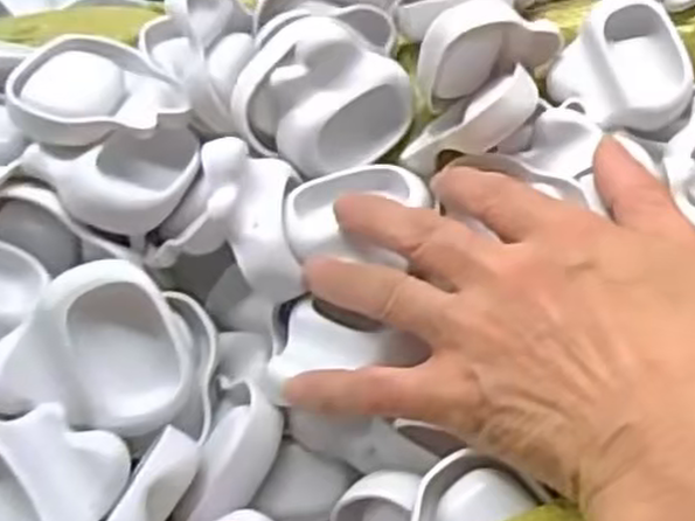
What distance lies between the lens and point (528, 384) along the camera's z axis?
0.251m

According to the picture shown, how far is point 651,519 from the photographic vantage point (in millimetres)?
213

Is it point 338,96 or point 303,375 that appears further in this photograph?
point 338,96

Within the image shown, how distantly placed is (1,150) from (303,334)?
5.67 inches

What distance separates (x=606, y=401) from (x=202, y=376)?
0.557 feet

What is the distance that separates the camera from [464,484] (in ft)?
0.892

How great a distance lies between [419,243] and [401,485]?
7.9 centimetres

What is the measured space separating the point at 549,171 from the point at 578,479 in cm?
15.2

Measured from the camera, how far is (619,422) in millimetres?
227

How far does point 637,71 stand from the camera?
0.360 metres

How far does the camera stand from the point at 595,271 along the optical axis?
252 mm

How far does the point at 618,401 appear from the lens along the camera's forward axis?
229 mm

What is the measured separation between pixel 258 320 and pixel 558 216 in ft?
0.488

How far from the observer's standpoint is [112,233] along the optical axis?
0.367 m

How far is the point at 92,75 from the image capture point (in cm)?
39.2

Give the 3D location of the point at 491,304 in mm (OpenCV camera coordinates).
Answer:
(46, 14, 268)

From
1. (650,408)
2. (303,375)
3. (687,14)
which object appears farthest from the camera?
(687,14)

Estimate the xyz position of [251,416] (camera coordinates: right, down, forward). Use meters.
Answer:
(-0.030, 0.054, 0.322)

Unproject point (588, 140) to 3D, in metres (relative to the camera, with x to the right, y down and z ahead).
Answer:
(0.102, -0.051, 0.349)

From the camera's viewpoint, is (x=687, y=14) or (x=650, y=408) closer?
(x=650, y=408)

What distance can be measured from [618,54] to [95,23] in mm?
254

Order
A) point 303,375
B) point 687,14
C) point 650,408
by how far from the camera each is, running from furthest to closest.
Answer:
point 687,14
point 303,375
point 650,408
